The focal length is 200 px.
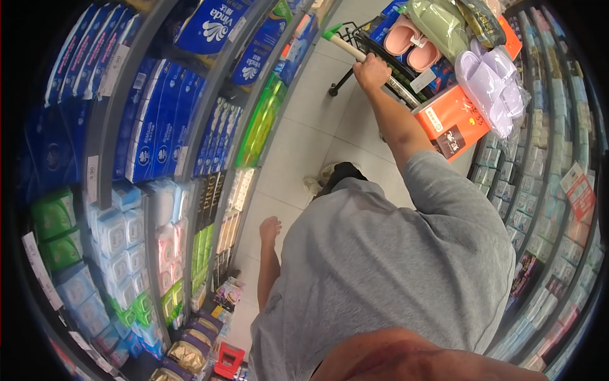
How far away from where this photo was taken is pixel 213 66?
453 millimetres

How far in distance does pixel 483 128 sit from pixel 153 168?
0.919 metres

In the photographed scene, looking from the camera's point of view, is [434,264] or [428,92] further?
[428,92]

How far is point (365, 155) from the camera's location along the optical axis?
1.314 metres

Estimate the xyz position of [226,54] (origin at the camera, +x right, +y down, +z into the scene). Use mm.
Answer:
(-280, -468, 459)

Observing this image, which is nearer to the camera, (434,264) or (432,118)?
(434,264)

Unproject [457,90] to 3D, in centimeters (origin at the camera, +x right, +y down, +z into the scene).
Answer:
(36.6, -27.6, 34.1)

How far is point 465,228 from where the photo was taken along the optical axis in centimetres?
14.5

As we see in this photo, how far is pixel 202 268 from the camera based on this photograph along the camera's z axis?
102.7cm

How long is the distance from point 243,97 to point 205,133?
12.73 inches

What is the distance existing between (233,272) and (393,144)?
1654mm

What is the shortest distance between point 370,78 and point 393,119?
0.183 meters

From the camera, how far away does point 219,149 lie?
2.528ft

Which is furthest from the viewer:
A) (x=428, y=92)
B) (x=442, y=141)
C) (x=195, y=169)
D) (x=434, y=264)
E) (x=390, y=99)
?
(x=195, y=169)

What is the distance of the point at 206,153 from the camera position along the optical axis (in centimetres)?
68.5

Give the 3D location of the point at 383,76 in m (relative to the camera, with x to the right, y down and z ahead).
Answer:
(0.183, -0.323, 0.419)

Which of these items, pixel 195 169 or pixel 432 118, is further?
pixel 195 169

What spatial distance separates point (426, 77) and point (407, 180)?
1.306 feet

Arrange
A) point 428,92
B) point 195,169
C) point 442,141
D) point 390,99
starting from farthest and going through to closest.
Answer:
point 195,169, point 428,92, point 442,141, point 390,99

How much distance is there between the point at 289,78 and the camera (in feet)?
3.544

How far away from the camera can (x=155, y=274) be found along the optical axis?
1.653ft

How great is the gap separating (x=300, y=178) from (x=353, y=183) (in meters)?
0.868

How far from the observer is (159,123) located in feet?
1.201
